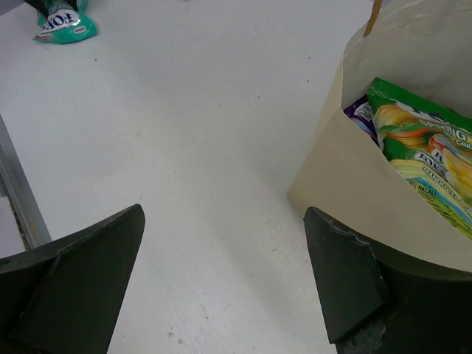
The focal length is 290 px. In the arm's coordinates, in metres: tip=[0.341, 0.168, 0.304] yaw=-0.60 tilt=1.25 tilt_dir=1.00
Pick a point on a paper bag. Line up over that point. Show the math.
Paper bag: pixel (417, 48)
Where the gripper would land: (249, 262)
Error right in the image ≈ 0.164 m
Error up in the image ≈ 0.168 m
Image right, in the arm's axes = (cos(yaw), sin(yaw)) = (cos(-0.60), sin(-0.60)) = (0.825, -0.565)
Image up, in the arm's axes = (-sin(yaw), cos(yaw)) = (0.565, 0.825)
Move = error right × image right + error up × image up = 0.164 × (0.825, -0.565) + 0.168 × (0.565, 0.825) = (0.230, 0.046) m
New position = tip + move = (0.341, 0.168) + (0.230, 0.046) = (0.571, 0.214) m
Distance to move = √(0.230² + 0.046²) = 0.235 m
Lined up already (within 0.02 m)? 0.235 ≥ 0.02, so no
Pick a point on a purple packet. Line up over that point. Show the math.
Purple packet: pixel (358, 112)
Where the gripper would land: (249, 262)
Error right in the image ≈ 0.124 m
Error up in the image ≈ 0.139 m
Image right, in the arm's axes = (cos(yaw), sin(yaw)) = (cos(-0.60), sin(-0.60)) = (0.825, -0.565)
Image up, in the arm's axes = (-sin(yaw), cos(yaw)) = (0.565, 0.825)
Move = error right × image right + error up × image up = 0.124 × (0.825, -0.565) + 0.139 × (0.565, 0.825) = (0.181, 0.045) m
New position = tip + move = (0.341, 0.168) + (0.181, 0.045) = (0.522, 0.213) m
Distance to move = √(0.181² + 0.045²) = 0.187 m
Lined up already (within 0.02 m)? 0.187 ≥ 0.02, so no
